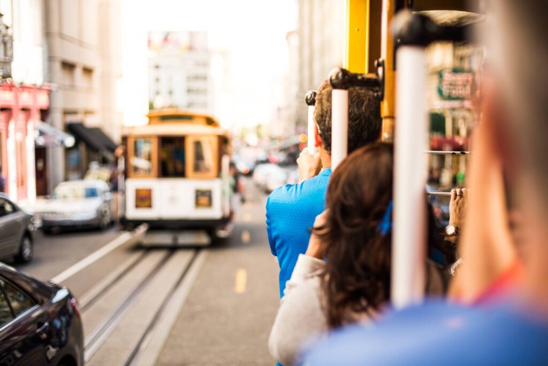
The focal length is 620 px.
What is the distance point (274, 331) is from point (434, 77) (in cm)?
2905

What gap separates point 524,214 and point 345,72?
94cm

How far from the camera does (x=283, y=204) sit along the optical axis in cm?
251

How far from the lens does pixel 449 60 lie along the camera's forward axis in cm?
1798

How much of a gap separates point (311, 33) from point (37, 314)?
7832 cm

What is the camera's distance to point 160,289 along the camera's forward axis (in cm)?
1100

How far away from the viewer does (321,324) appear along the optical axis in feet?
5.42

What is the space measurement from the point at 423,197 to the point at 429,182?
23217mm

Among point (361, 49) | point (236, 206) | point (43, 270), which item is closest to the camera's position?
point (361, 49)

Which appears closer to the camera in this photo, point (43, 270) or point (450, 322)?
point (450, 322)

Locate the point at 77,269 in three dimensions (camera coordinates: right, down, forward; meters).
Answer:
(-4.13, 1.81, 12.92)

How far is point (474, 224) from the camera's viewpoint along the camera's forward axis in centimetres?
114

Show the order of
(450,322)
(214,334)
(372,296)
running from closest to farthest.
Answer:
(450,322) < (372,296) < (214,334)

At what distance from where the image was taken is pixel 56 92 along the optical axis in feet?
102

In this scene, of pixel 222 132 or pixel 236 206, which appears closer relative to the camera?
pixel 222 132

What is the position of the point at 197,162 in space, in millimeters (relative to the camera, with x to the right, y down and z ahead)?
(-1962, -533, 15727)

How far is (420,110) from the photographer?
47.8 inches

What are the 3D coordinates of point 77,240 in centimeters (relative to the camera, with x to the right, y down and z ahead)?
(-555, 163, 1736)

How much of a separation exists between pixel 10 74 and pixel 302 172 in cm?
592

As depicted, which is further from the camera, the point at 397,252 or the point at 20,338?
the point at 20,338

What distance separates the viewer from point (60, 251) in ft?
50.8

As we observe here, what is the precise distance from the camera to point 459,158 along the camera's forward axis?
2870cm

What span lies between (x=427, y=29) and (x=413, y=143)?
23 cm
